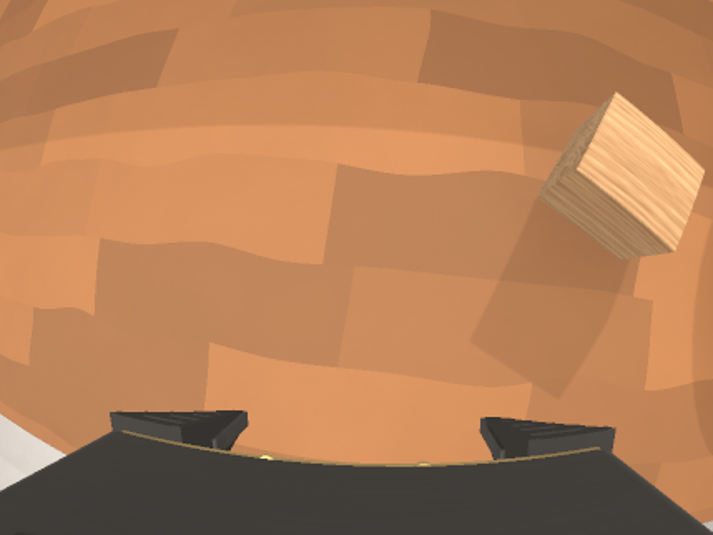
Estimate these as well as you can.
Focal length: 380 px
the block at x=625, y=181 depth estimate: 10.3 cm.
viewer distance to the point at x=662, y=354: 13.4 cm.
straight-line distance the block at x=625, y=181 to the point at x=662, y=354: 9.4 cm.
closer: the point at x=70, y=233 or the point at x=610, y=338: The point at x=610, y=338.
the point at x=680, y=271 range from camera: 13.5 cm.
